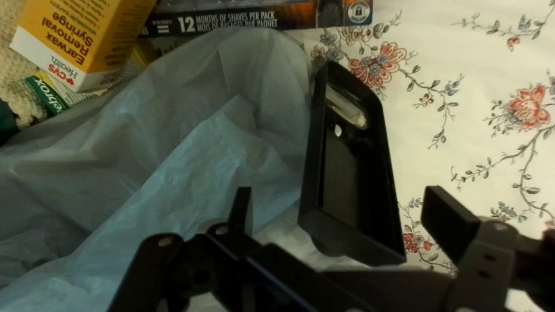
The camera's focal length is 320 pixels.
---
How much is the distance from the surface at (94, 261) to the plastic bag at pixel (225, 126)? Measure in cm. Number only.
9.7
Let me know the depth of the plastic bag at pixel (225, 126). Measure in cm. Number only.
18.7
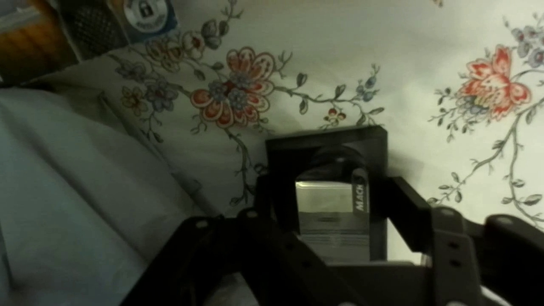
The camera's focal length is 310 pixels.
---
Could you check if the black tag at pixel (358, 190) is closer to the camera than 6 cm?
nope
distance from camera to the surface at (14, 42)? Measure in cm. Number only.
9.9
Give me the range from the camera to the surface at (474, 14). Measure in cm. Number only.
12.8
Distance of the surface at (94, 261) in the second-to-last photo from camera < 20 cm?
yep
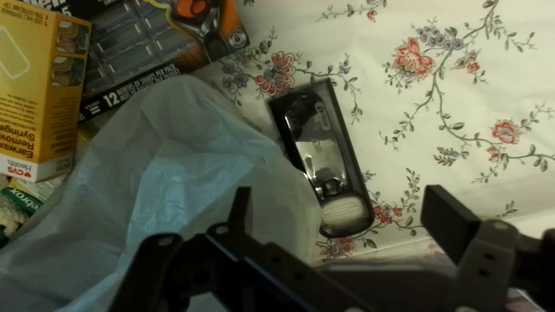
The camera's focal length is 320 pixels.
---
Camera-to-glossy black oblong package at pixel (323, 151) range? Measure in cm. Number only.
28.8
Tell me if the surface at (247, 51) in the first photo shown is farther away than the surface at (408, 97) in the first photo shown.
nope
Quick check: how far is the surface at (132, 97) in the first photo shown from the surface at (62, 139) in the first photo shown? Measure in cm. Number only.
6.3
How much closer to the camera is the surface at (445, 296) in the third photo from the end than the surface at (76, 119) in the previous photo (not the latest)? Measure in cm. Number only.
2.9
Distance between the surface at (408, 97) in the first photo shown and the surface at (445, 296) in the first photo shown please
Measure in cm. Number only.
19.4
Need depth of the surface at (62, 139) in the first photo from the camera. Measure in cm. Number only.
22.3
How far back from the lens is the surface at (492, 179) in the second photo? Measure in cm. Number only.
16.0
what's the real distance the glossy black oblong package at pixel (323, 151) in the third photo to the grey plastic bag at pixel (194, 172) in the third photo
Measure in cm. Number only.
12.6
